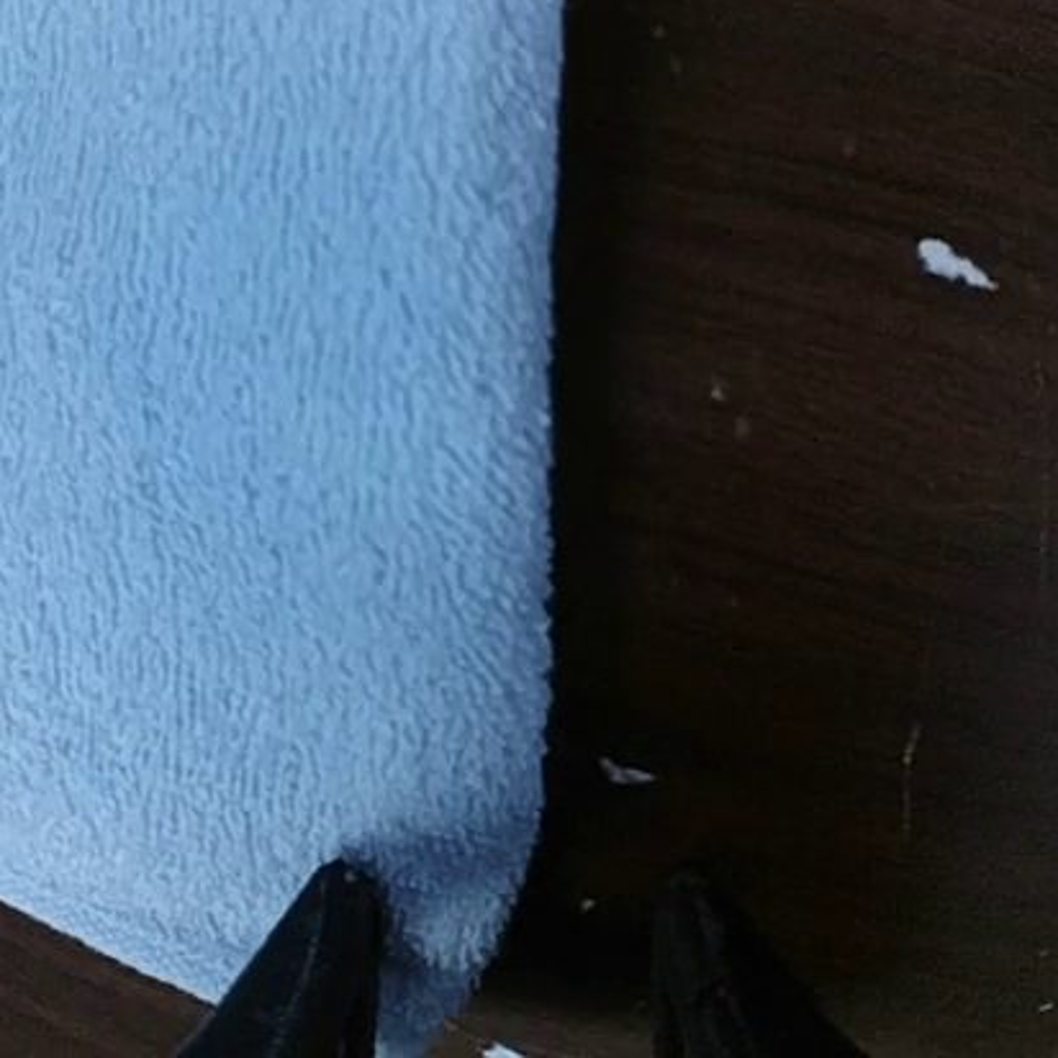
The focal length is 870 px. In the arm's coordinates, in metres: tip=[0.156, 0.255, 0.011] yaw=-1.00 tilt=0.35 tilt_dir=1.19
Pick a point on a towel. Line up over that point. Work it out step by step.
Towel: at (111, 157)
Where the gripper would land: (512, 903)
Gap right in the image: about -0.042 m
Gap up in the image: about 0.085 m
Image right, in the arm's axes = (cos(yaw), sin(yaw)) = (cos(-1.00), sin(-1.00)) = (0.540, -0.841)
Image up, in the arm's axes = (-sin(yaw), cos(yaw)) = (0.841, 0.540)
Move = gap right * image right + gap up * image up = -0.042 * (0.540, -0.841) + 0.085 * (0.841, 0.540) = (0.049, 0.081) m
New position = tip + move = (0.156, 0.255) + (0.049, 0.081) = (0.205, 0.336) m
Length of the move = sqrt(0.049^2 + 0.081^2) = 0.095 m
Lined up to begin with (within 0.02 m)? 0.095 >= 0.02, so no
